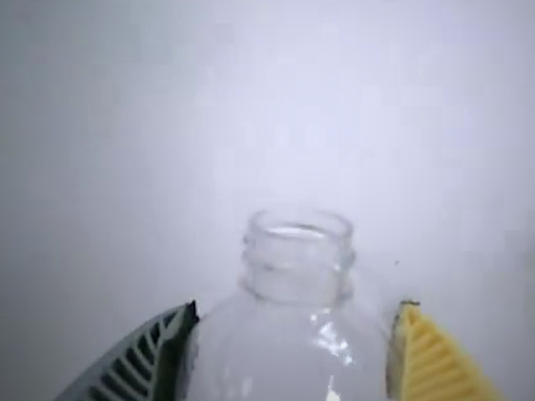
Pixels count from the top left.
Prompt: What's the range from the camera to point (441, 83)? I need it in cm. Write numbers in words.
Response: twenty-nine centimetres

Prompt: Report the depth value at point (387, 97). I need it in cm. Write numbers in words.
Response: twenty-nine centimetres

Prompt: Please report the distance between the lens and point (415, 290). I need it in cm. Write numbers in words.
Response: twenty-seven centimetres

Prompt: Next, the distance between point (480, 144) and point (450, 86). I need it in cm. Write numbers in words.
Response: three centimetres

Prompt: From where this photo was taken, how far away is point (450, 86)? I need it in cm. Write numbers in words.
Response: twenty-nine centimetres

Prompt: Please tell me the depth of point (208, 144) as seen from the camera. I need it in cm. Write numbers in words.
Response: twenty-nine centimetres

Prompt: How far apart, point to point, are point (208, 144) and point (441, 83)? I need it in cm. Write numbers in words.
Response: twelve centimetres

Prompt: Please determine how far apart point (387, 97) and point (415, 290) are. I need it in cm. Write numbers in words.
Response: nine centimetres

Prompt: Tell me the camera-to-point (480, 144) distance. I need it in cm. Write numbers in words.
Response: twenty-eight centimetres

